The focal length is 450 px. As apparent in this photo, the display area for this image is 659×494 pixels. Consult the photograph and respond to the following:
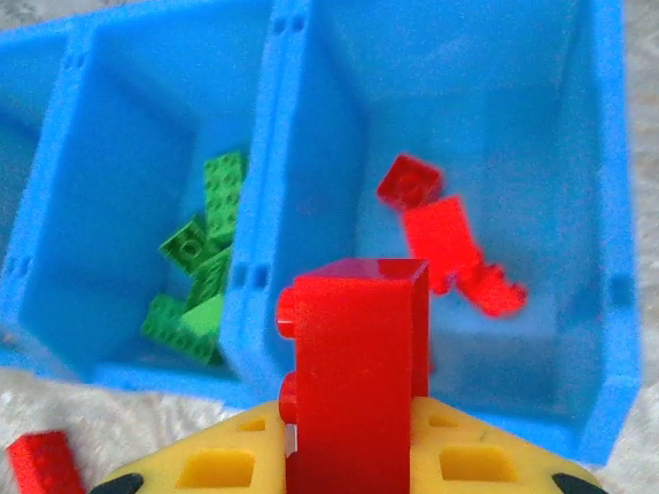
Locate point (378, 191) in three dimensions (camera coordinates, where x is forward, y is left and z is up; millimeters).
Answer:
(289, -32, 35)

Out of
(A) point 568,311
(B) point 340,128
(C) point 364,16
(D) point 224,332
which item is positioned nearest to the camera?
(D) point 224,332

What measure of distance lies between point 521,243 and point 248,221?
16.7 cm

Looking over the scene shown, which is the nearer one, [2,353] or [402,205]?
[402,205]

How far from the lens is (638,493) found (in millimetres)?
220

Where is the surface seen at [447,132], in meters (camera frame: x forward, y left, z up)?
(0.307, -0.081, 0.079)

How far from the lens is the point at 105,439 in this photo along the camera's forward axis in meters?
0.34

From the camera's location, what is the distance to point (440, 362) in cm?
26.9

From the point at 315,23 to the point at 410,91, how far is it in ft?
0.33

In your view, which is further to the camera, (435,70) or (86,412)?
(86,412)

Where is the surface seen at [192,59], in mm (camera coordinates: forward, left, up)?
(308, 93, 128)

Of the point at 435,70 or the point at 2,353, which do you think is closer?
the point at 435,70

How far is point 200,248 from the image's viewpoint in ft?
1.08

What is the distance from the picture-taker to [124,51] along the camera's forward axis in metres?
0.30

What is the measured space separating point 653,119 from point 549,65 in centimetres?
7.0

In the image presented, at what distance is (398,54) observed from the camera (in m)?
0.28

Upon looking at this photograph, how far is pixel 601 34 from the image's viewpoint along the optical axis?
180 mm

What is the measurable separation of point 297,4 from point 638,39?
0.718 feet

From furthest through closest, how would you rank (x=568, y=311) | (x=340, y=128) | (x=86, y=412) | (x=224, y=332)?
(x=86, y=412)
(x=340, y=128)
(x=568, y=311)
(x=224, y=332)

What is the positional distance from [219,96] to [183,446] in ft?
1.06

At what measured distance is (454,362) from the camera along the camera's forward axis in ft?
0.87

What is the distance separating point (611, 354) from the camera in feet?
0.49

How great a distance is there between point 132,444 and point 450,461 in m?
0.33
